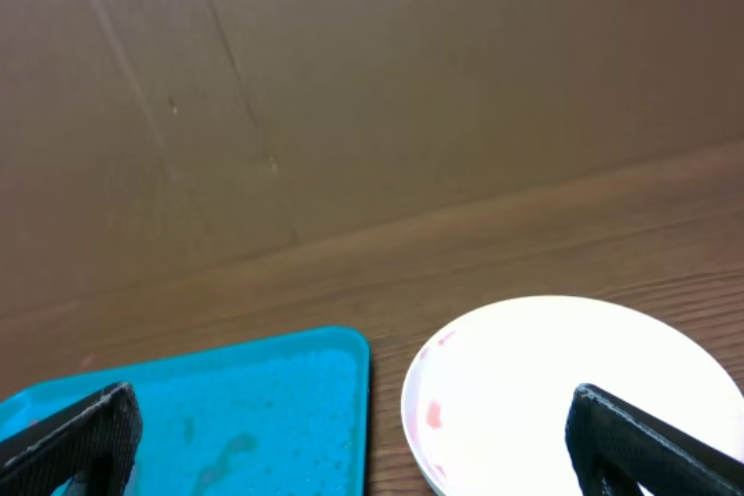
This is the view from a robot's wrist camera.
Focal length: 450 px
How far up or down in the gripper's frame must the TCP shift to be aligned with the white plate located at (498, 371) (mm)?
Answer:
down by 141 mm
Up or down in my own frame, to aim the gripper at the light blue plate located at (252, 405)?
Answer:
down
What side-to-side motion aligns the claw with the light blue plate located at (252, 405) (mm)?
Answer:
left by 84 mm
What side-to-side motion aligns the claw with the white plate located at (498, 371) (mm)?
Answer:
right by 103 mm
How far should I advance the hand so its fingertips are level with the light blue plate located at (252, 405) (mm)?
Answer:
roughly 211 mm
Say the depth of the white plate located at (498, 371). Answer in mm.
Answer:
roughly 316 mm
